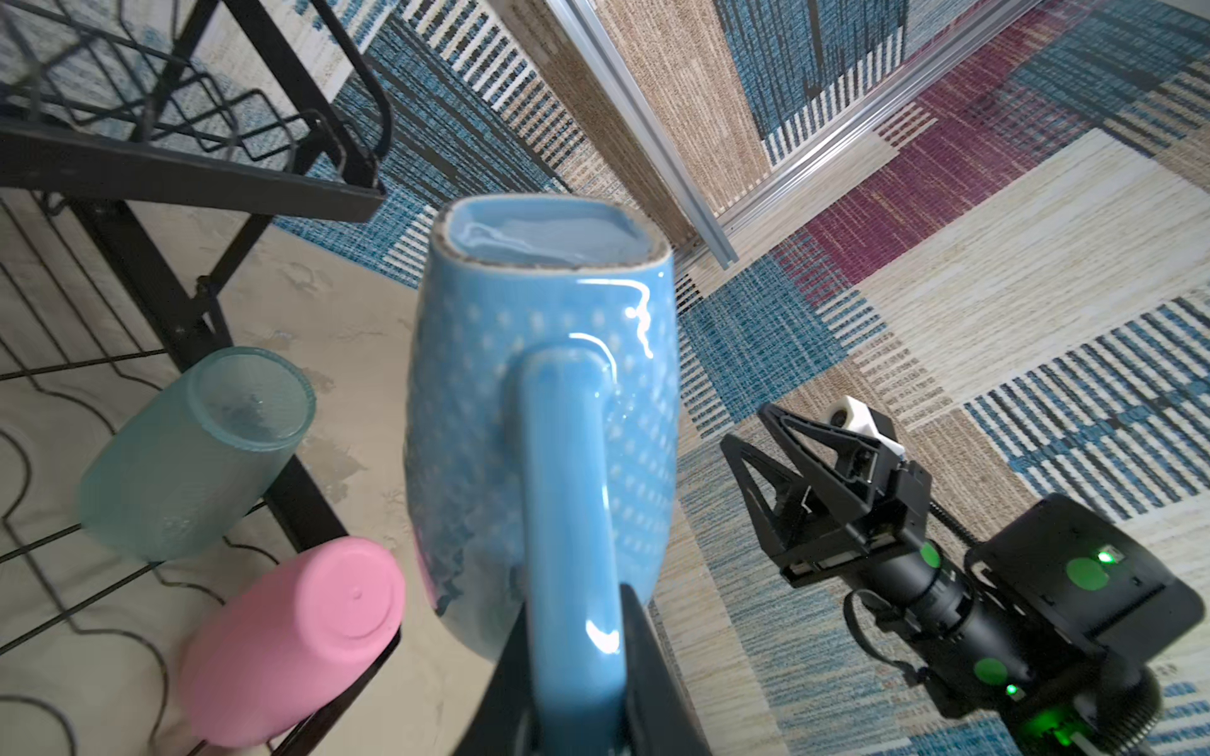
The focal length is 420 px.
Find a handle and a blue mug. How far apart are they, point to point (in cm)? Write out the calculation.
Handle: at (556, 499), depth ≈ 6.4 cm
Blue mug: at (539, 316), depth ≈ 7.1 cm
Difference in the image plane ≈ 2.7 cm
Depth difference = 7.1 - 6.4 = 0.7 cm
Total distance = √(difference in the image plane² + depth difference²) = √(2.7² + 0.7²) = 2.8 cm
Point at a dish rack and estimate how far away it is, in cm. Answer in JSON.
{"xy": [90, 355], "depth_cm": 27.6}
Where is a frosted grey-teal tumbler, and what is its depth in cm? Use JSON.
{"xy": [195, 458], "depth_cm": 20.0}
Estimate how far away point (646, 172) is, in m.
0.633
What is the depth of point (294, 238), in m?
0.478
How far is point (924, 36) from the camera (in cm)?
60.6
